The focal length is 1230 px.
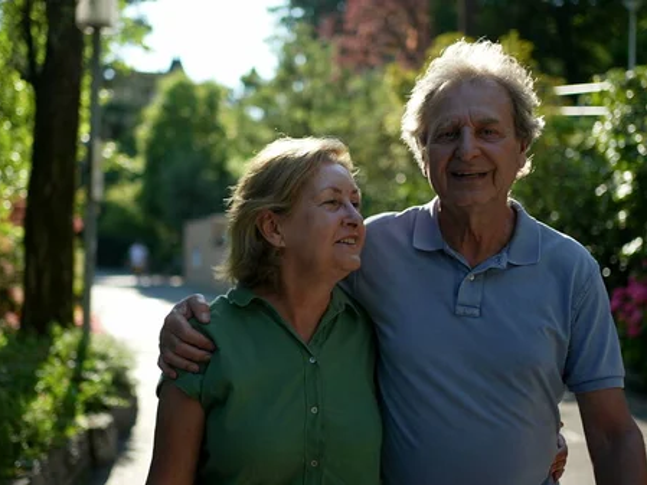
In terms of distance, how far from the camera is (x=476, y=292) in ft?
10.5

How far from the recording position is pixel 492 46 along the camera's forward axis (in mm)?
3440

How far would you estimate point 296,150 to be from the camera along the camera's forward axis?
3117mm

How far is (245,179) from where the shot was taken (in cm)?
321

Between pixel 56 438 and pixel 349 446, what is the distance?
495 centimetres

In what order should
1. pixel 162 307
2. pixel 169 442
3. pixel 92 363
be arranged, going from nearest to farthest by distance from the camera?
pixel 169 442 → pixel 92 363 → pixel 162 307

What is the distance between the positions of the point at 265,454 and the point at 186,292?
35366 mm

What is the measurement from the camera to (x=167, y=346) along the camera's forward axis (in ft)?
9.91

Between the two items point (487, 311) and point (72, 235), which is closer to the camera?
point (487, 311)

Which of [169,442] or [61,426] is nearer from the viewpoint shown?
[169,442]

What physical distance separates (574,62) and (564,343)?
31.9 metres

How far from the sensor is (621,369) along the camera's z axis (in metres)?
3.12

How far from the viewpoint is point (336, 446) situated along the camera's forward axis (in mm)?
3002

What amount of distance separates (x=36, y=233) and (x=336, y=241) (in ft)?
28.6

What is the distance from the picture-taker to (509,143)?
330 centimetres

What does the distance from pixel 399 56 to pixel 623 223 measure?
22774mm

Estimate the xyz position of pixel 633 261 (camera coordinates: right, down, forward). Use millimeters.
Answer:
(2974, 180, 11957)

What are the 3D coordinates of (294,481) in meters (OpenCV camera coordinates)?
(-0.07, 0.58, 2.98)

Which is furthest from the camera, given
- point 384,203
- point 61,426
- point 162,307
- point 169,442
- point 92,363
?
point 162,307

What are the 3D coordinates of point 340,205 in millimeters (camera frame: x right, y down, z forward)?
(44, -94, 3114)

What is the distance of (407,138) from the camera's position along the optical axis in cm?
362

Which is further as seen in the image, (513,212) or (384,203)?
(384,203)

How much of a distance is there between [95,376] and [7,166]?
21.5 ft
